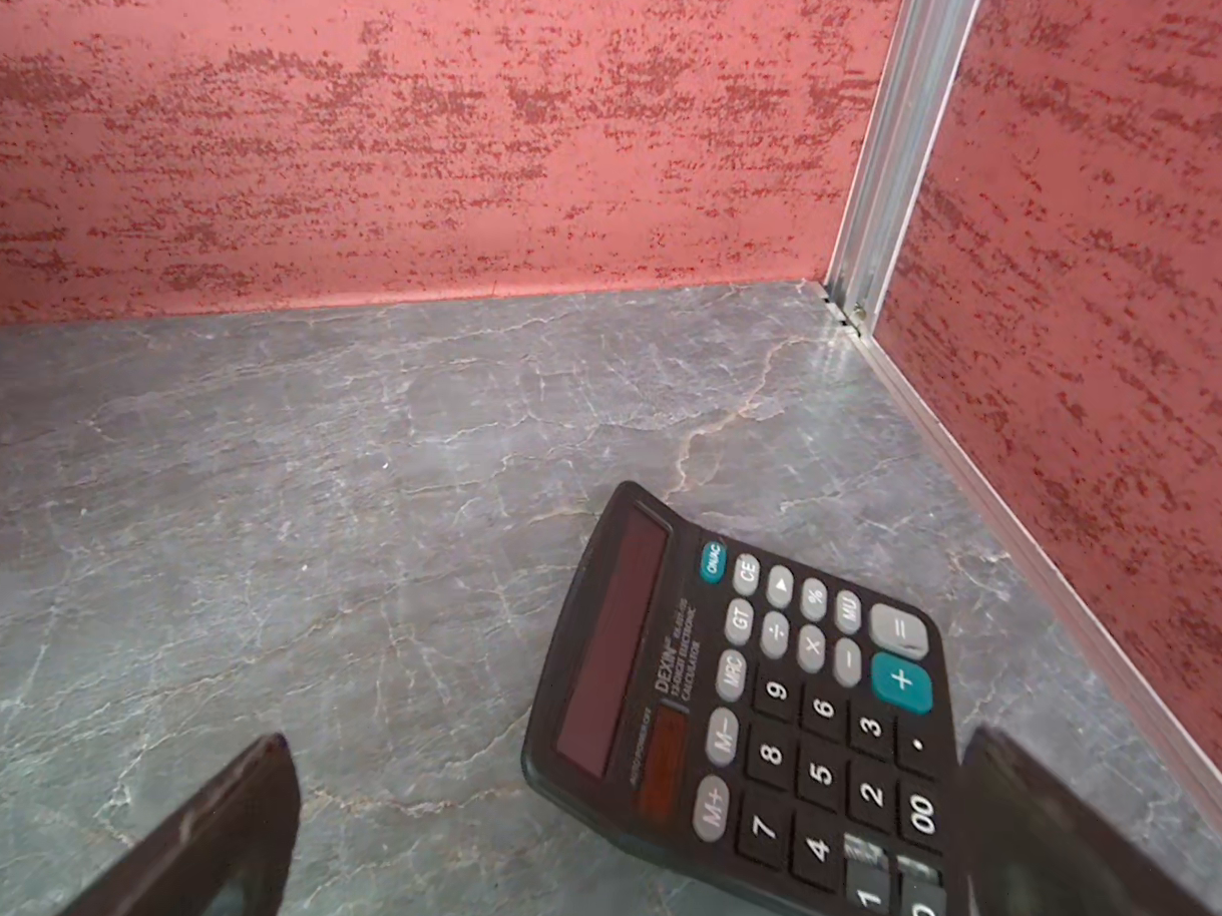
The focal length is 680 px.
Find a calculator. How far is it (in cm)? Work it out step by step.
Pixel: (739, 721)
Endpoints: (721, 888), (845, 578)
Size in the image = √((845 − 721)² + (888 − 578)²) = 334 px
True size ≈ 12.2 cm
Depth = focal length × true size / size in the image = 680 × 12.2 / 334 = 24.8 cm
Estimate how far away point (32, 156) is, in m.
0.38
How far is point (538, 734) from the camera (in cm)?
20.5
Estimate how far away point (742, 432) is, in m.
0.37
